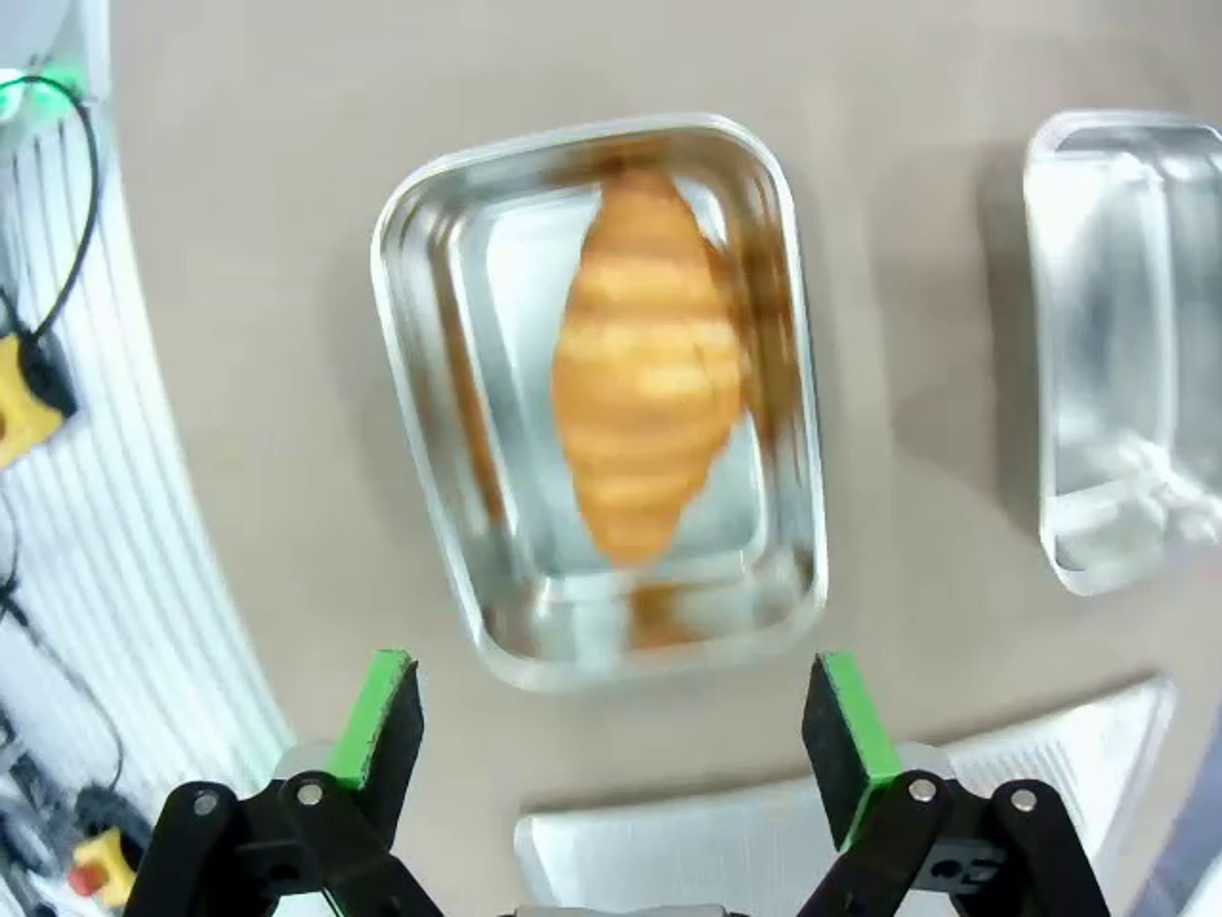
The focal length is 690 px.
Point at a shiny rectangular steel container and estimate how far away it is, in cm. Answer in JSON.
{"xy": [478, 237], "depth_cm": 24.2}
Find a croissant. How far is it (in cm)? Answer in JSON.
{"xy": [646, 363], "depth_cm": 21.7}
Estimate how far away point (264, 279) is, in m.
0.252
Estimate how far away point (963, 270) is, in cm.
24.8
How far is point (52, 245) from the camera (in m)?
0.369
